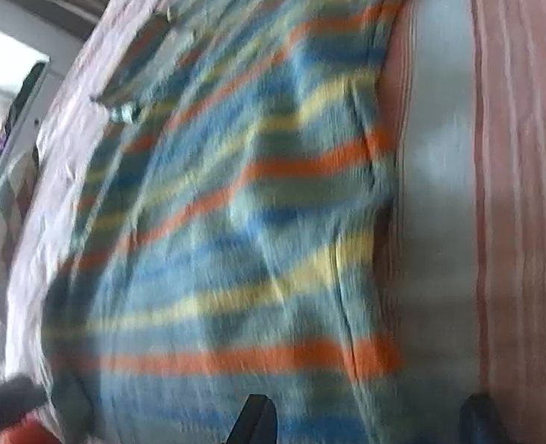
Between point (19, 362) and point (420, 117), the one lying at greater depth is point (19, 362).
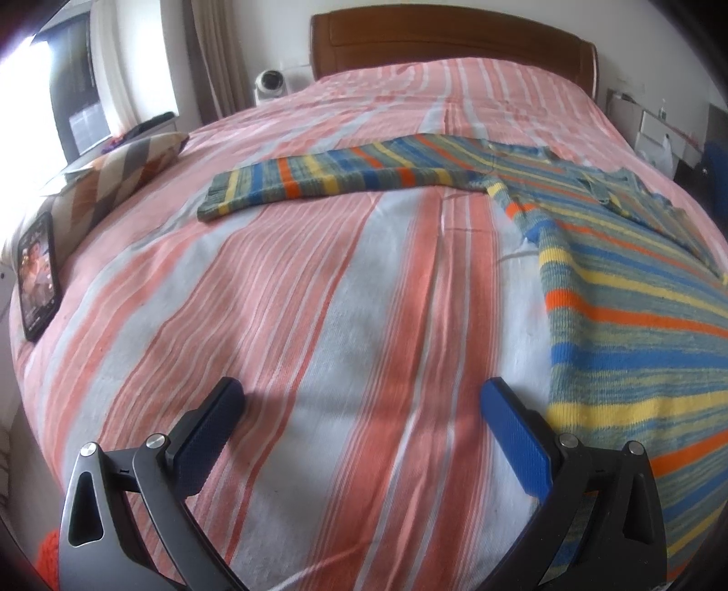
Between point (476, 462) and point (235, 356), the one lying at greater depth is point (235, 356).
